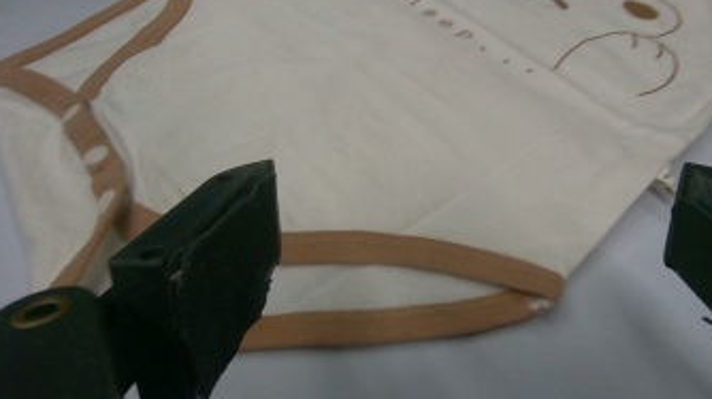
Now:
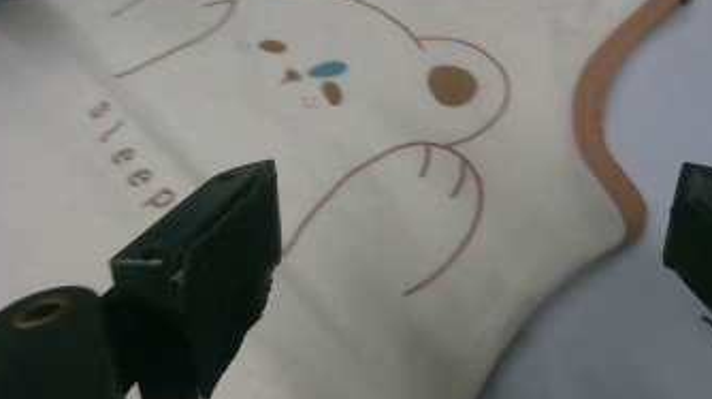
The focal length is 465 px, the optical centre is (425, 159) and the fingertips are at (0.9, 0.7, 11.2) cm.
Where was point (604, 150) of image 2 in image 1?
out of view
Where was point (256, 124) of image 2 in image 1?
[515, 10]
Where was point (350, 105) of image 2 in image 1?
[574, 10]
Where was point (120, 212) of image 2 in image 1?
[440, 37]
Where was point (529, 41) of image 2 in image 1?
out of view
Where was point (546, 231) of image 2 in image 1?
out of view
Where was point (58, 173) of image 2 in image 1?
[391, 15]
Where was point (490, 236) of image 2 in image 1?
[688, 77]
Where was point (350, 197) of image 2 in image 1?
[590, 50]
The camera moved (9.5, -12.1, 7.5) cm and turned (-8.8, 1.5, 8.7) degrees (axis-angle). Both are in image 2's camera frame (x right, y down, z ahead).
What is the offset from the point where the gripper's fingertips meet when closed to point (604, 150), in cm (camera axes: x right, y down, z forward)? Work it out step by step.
In image 1: out of view, so can't triangulate
Depth by eye ≈ 17.0 cm
Right of the camera = (x − centre x) × depth / focal length = (604 − 425) × 17.0 / 465 = 6.5 cm
Down from the camera = (y − centre y) × depth / focal length = (150 − 159) × 17.0 / 465 = -0.3 cm
From the fingertips = (right, down, depth) − fingertips = (6.5, -0.3, 17.0) − (0.9, 0.7, 11.2) = (5.6, -1.0, 5.8) cm
If I closed now, would that point be between the fingertips? no
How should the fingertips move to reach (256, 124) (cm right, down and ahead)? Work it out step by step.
In image 1: (515, 10)
Lens distortion: small
With the camera's turn undone = (515, 10) rotated by (8.8, -1.5, -8.7) degrees = (477, -85)
Shift in x = 477 − 256 = 221 px
Pixels from centre = 477 − 425 = 52 px
Depth = (focal length × move right − pixels from centre × move ahead) / shift = (465 × 9.5 − 52 × 7.5) / 221 = (4417.5 − 390) / 221 = 4027.5 / 221 = 18.2 cm
Right of the camera = (x − centre x) × depth / focal length = (256 − 425) × 18.2 / 465 = -6.6 cm
Down from the camera = (y − centre y) × depth / focal length = (124 − 159) × 18.2 / 465 = -1.4 cm
From the fingertips = (right, down, depth) − fingertips = (-6.6, -1.4, 18.2) − (0.9, 0.7, 11.2) = (-7.5, -2.1, 7.0) cm
If I closed now, would that point be between the fingertips? no
